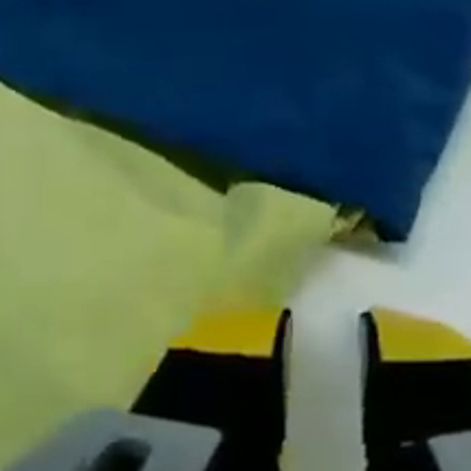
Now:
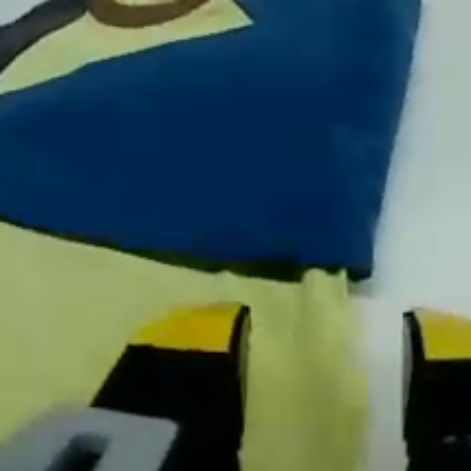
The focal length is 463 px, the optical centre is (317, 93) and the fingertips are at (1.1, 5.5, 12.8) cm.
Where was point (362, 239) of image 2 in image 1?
[407, 191]
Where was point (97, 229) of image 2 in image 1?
[101, 107]
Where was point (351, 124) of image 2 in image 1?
[418, 66]
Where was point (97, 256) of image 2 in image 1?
[91, 135]
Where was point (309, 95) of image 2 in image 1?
[376, 25]
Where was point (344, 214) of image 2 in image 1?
[390, 160]
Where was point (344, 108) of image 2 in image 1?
[414, 48]
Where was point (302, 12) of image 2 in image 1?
out of view
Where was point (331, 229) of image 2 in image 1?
[371, 173]
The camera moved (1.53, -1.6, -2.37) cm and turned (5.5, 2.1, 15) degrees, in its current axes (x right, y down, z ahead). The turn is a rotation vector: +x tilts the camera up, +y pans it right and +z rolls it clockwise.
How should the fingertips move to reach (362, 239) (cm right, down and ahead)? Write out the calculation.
In image 1: (407, 191)
Lens distortion: small
Corrected for the turn = (407, 191) rotated by (-5.5, -2.1, -15) degrees = (420, 212)
Parallax in x = 420 − 362 = 58 px
Pixels from centre = 420 − 317 = 103 px
Depth = (focal length × move right − pixels from centre × move ahead) ÷ parallax = (463 × 1.53 − 103 × (-2.37)) ÷ 58 = (708.39 − (-244.11)) ÷ 58 = 952.5 ÷ 58 = 16.4 cm
Right of the camera ≈ 1.7 cm
Down from the camera ≈ 5.4 cm
From the fingertips = (right, down, depth) − fingertips = (1.7, 5.4, 16.4) − (1.1, 5.5, 12.8) = (0.6, -0.1, 3.6) cm
Would closing now pinch that exact spot? no
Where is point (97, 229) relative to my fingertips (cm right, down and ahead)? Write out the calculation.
In image 1: (101, 107)
Lens distortion: too large to triangulate
Depth by eye ≈ 18.6 cm
Right of the camera ≈ -9.9 cm
Down from the camera ≈ 6.2 cm
From the fingertips = (right, down, depth) − fingertips = (-9.9, 6.2, 18.6) − (1.1, 5.5, 12.8) = (-11.0, 0.7, 5.8) cm
Would closing now pinch that exact spot? no
